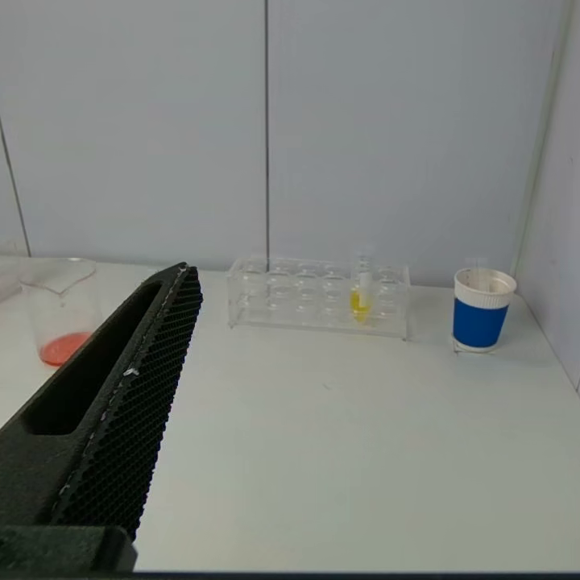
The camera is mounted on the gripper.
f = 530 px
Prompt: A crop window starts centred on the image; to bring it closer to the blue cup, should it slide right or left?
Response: right

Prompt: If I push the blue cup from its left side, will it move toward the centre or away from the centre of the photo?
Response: away from the centre

